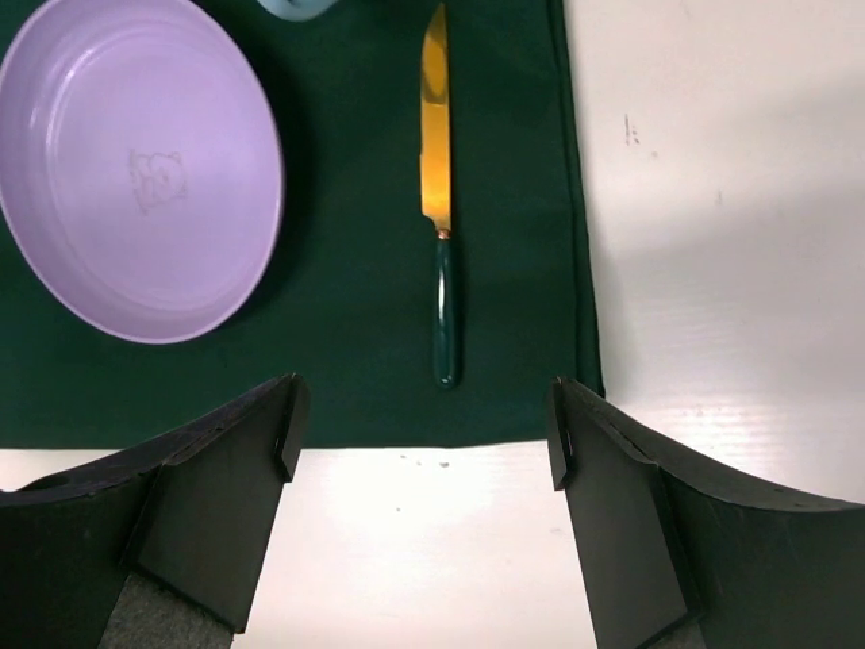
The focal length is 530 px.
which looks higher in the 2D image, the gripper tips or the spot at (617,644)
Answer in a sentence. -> In the 2D image, the gripper tips appear higher than the spot at (617,644).
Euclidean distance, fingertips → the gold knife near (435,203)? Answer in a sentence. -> Distance is 15.4 centimeters.
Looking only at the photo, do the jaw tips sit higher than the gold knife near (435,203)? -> No.
